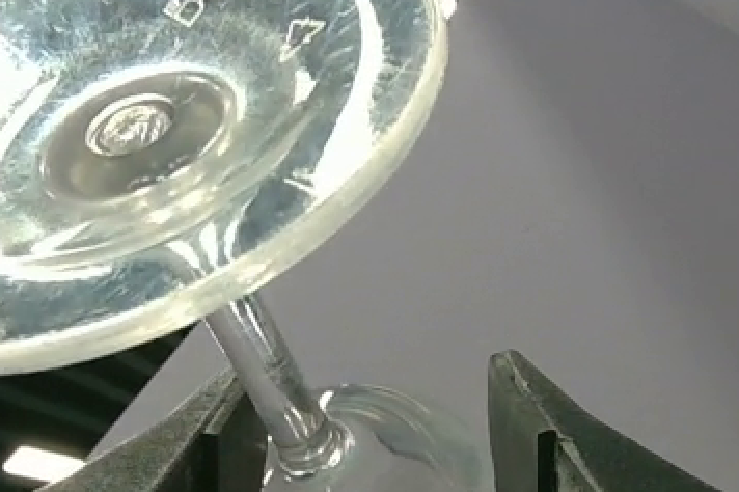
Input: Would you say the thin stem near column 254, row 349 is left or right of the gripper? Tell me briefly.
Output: Left.
